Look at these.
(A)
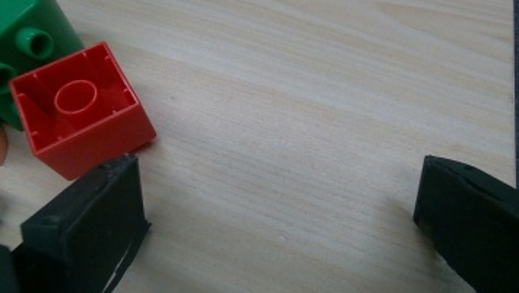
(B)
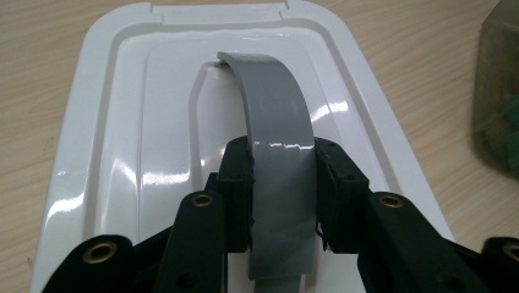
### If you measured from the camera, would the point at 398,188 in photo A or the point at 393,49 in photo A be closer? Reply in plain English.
Of the point at 398,188 in photo A and the point at 393,49 in photo A, the camera is closer to the point at 398,188 in photo A.

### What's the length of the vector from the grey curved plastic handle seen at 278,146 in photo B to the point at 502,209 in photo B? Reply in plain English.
The distance from the grey curved plastic handle seen at 278,146 in photo B to the point at 502,209 in photo B is 203 mm.

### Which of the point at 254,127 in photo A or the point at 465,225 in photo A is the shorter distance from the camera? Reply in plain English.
Between the point at 254,127 in photo A and the point at 465,225 in photo A, the one more in the foreground is the point at 465,225 in photo A.

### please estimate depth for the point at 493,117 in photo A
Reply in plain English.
Measured from the camera, the point at 493,117 in photo A is 121 mm away.

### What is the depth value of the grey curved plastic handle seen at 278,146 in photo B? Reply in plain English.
The estimated depth of the grey curved plastic handle seen at 278,146 in photo B from the camera is 96 mm.

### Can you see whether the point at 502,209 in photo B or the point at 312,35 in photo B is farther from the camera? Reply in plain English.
Between the point at 502,209 in photo B and the point at 312,35 in photo B, the one lying at greater depth is the point at 312,35 in photo B.

